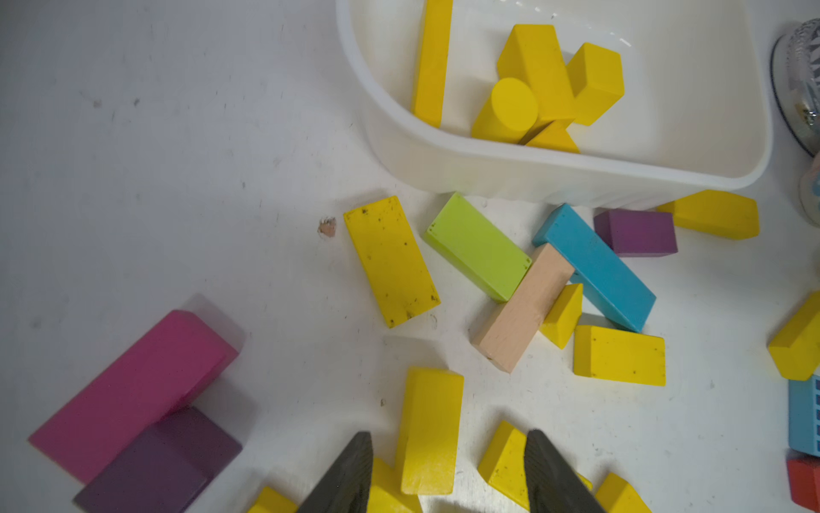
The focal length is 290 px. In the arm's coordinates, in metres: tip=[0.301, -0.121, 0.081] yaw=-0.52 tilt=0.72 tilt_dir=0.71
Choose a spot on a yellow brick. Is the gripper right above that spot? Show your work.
Yellow brick: pixel (430, 426)
Where the gripper would land: (398, 394)
Offset right in the picture ≈ 0.015 m
Offset up in the picture ≈ -0.014 m
Picture right, in the arm's axes = (cos(yaw), sin(yaw)) = (cos(-0.52), sin(-0.52)) = (0.868, -0.497)
Picture up, in the arm's axes = (-sin(yaw), cos(yaw)) = (0.497, 0.868)
Move = offset right * picture right + offset up * picture up = 0.015 * (0.868, -0.497) + (-0.014) * (0.497, 0.868) = (0.006, -0.020) m
Goal = tip + move = (0.301, -0.121) + (0.006, -0.020) = (0.307, -0.141) m
Distance to move = sqrt(0.006^2 + (-0.020)^2) = 0.021 m
Lined up (within 0.02 m)? 0.021 >= 0.02, so no
